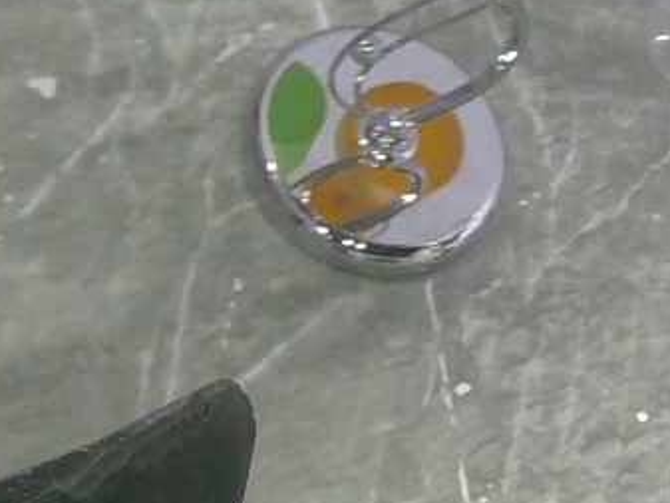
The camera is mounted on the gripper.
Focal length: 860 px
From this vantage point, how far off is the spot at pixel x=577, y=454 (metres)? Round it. About 0.46 metres
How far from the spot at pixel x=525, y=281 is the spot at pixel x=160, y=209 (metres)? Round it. About 0.20 metres
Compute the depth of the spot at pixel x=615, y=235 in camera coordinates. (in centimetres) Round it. About 51 centimetres
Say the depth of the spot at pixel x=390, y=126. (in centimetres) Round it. About 47 centimetres
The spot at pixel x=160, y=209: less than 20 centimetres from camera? No
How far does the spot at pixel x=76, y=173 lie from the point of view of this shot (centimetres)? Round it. About 46 centimetres
